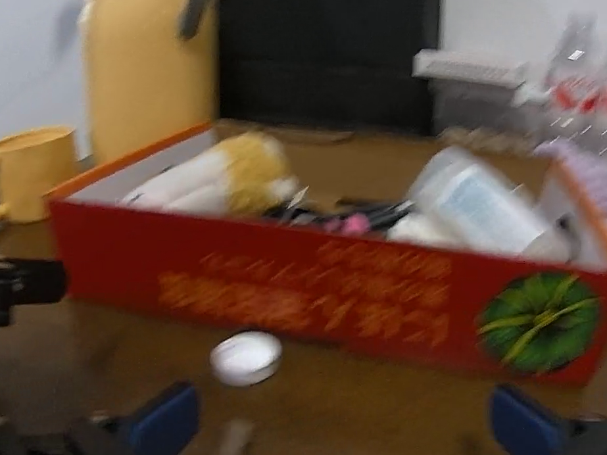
I'm about to grab the white round lid. How wide is it? Reply in plain English. -> Maybe 3.6 cm.
Estimate the real-world distance between the yellow jug at (147, 22) and the red box at (370, 295). Reply in plain English. -> Around 34.6 cm.
